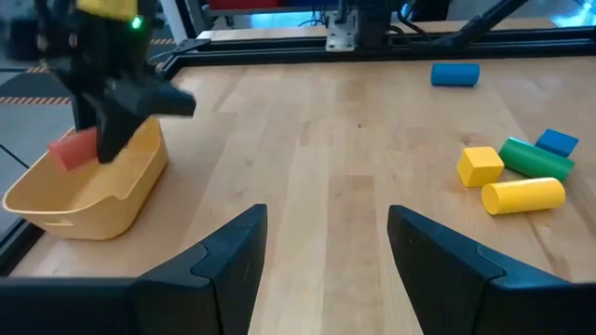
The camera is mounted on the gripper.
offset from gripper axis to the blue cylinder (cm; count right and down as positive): [+21.2, -3.7]
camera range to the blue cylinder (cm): 44.0
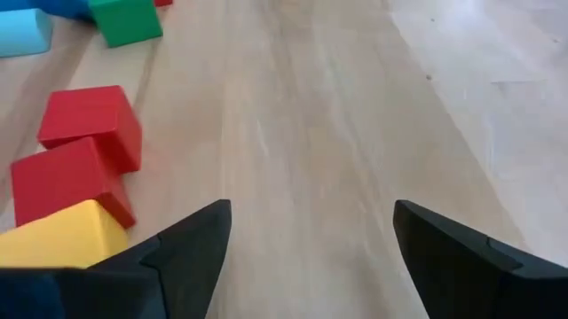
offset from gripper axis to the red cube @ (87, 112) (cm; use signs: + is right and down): [-9.7, -3.2]
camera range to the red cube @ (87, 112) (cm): 12.4
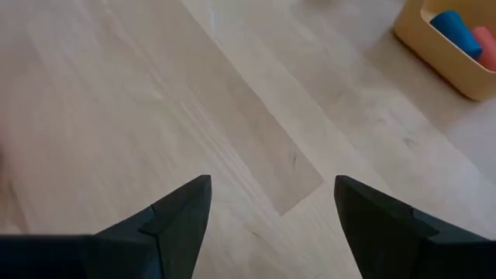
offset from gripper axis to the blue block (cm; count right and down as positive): [+21.2, -8.0]
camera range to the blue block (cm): 28.2
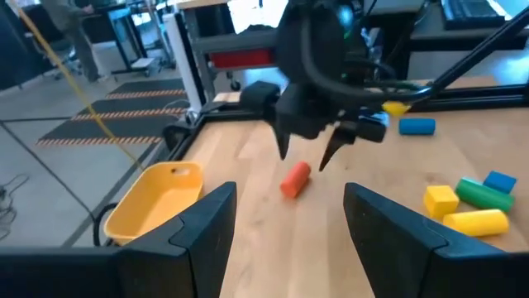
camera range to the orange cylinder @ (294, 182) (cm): 42.7
